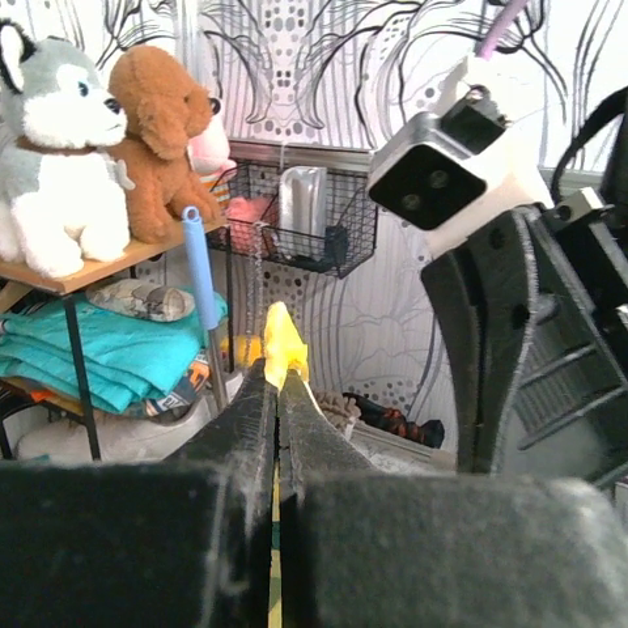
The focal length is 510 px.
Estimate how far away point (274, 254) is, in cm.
77.0
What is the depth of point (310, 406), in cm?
10.9
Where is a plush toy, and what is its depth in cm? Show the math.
Position in the image: (56, 208)
Opposite edges: (58, 39), (58, 276)
Size in pixels = 276 - 39 = 237 px
True size: about 23.1 cm
Depth = focal length * true size / size in pixels = 510 * 23.1 / 237 = 49.7 cm
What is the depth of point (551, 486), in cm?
3.5
